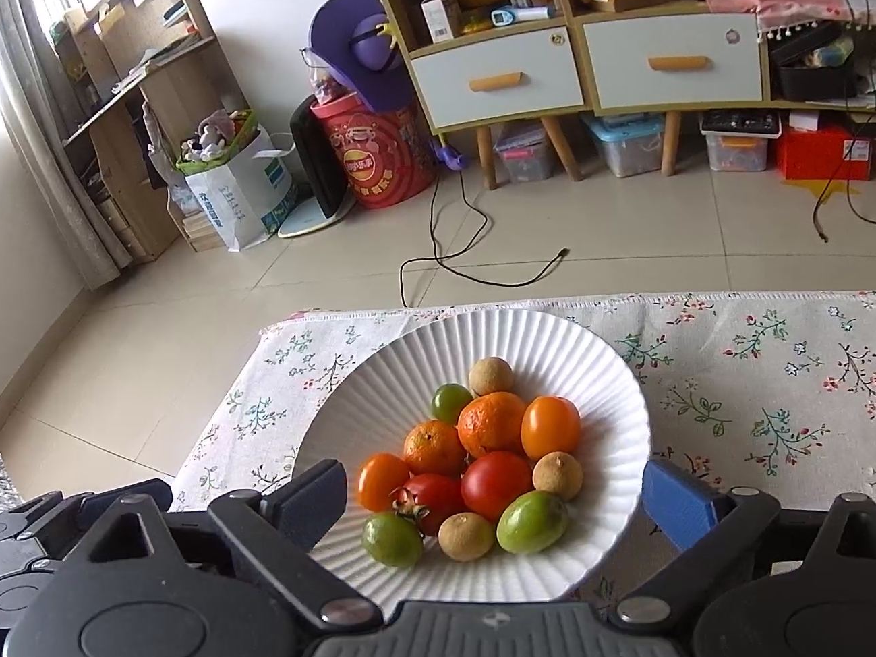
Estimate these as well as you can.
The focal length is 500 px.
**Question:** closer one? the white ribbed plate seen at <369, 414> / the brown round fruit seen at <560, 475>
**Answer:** The brown round fruit.

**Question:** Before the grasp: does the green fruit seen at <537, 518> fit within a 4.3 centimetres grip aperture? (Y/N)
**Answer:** Y.

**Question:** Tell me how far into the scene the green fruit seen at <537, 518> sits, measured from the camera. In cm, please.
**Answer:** 20.3 centimetres.

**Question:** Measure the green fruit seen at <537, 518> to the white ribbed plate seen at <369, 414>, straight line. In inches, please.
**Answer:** 5.6 inches.

